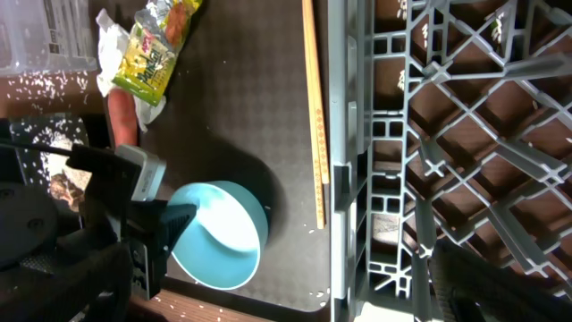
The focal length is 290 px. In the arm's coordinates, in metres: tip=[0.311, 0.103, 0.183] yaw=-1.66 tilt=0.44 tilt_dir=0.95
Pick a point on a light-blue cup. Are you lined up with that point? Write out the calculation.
Light-blue cup: at (217, 250)
Where the gripper would land: (342, 183)
Gap right in the image: about -0.161 m
Gap up in the image: about -0.128 m
Image right, in the arm's axes = (cos(yaw), sin(yaw)) = (cos(-1.66), sin(-1.66)) = (-0.089, -0.996)
Image up, in the arm's axes = (-sin(yaw), cos(yaw)) = (0.996, -0.089)
Move = gap right * image right + gap up * image up = -0.161 * (-0.089, -0.996) + (-0.128) * (0.996, -0.089) = (-0.113, 0.172) m
Target = tip + move = (0.311, 0.103) + (-0.113, 0.172) = (0.198, 0.275) m
Distance to move = sqrt((-0.113)^2 + 0.172^2) = 0.206 m
Lined up (within 0.02 m)? 0.206 >= 0.02, so no
